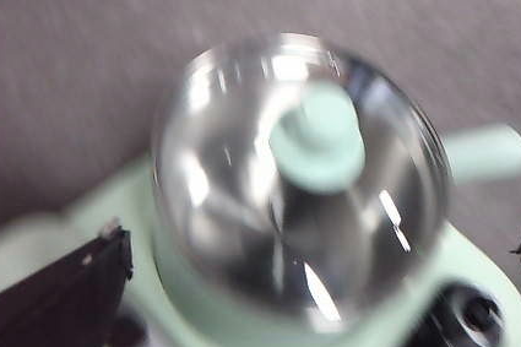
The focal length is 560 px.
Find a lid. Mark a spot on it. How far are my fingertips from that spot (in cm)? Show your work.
Where the fingertips would meet: at (333, 242), depth ≈ 12.3 cm
Lid: at (309, 169), depth ≈ 26.8 cm
Ahead = object depth − fingertip depth = 26.8 − 12.3 = 14.5 cm
Right of the fingertips ≈ -1.0 cm
Down from the fingertips ≈ 0.0 cm
Straight-line distance = √(ahead² + right² + down²) = √(14.5² + (-1.0)² + 0.0²) = 14.5 cm
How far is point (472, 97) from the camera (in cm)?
55.4
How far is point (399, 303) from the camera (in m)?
0.35
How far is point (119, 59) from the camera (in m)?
0.47
